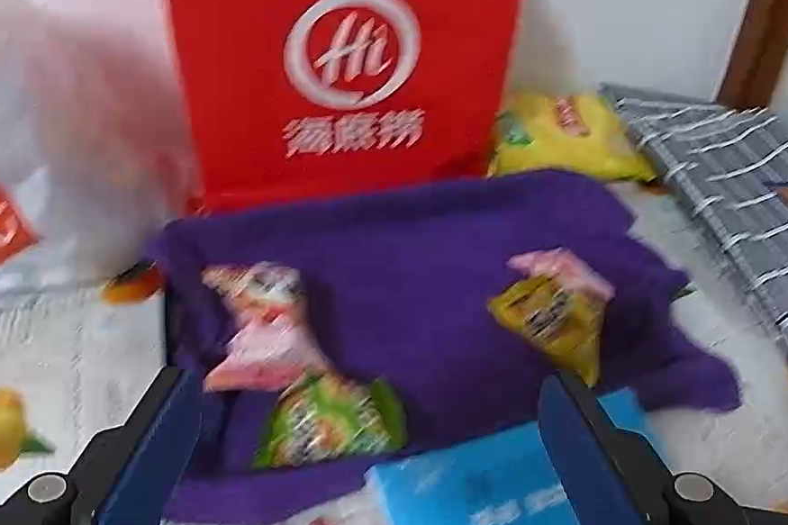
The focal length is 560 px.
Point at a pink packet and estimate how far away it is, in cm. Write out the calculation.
Pixel: (271, 347)
Edge pixels: (266, 263), (269, 390)
Span in pixels = sqrt((269 - 266)^2 + (390 - 263)^2) = 127 px
Real span ≈ 7.7 cm
Distance from the camera = focal length * real span / span in pixels = 560 * 7.7 / 127 = 34.0 cm
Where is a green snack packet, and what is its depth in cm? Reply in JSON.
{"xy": [326, 416], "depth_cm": 28.0}
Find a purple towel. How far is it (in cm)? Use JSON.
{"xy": [406, 270], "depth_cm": 41.2}
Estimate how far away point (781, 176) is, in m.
0.500
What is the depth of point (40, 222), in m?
0.314
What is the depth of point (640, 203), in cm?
48.1
